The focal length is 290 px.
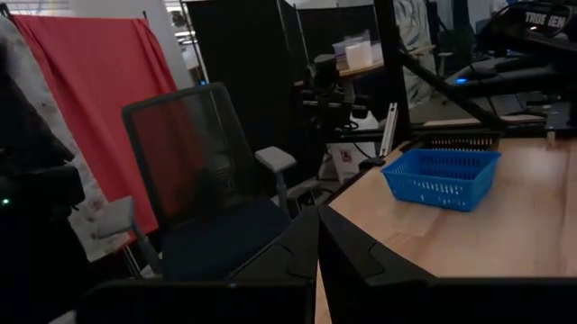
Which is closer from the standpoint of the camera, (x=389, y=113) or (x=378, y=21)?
(x=378, y=21)

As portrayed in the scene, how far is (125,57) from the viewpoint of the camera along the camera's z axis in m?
1.79

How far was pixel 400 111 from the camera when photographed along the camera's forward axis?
77.3 cm

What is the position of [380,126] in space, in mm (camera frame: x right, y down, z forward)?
(277, -118, 922)

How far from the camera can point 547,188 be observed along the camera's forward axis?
0.43 metres

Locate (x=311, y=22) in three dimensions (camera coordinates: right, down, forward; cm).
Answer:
(17.7, -127.9, 264.4)

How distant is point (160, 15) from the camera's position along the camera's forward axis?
238.2 centimetres

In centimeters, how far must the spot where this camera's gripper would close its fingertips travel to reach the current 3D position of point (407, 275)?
5.4

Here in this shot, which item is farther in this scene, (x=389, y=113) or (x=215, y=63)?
(x=215, y=63)

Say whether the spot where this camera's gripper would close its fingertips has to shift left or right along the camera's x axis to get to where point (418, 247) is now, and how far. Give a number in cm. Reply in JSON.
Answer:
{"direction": "right", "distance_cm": 15.4}

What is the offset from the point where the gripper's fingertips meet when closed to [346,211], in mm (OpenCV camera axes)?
(86, 64, 409)

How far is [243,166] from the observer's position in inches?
40.72

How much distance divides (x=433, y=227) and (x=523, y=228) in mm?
103

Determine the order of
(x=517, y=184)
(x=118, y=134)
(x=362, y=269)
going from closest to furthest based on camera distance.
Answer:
1. (x=362, y=269)
2. (x=517, y=184)
3. (x=118, y=134)

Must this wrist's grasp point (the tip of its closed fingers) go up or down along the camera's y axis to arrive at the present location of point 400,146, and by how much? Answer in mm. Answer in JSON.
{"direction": "up", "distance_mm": 65}

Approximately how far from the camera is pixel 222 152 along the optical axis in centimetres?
101.6

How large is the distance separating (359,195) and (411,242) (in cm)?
17.9

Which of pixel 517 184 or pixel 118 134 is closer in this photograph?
pixel 517 184

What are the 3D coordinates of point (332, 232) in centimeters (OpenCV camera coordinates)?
(1.1, 1.9, 8.2)

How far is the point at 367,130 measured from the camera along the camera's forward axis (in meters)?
0.88

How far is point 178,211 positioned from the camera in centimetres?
96.3

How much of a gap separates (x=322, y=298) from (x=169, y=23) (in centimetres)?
270.4

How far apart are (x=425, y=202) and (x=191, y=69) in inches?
100.28

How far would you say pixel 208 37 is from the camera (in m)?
1.49

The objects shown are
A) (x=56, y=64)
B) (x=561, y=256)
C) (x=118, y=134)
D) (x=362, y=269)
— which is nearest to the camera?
(x=362, y=269)

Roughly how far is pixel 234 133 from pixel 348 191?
0.57 meters

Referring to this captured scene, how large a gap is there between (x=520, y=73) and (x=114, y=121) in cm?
191.9
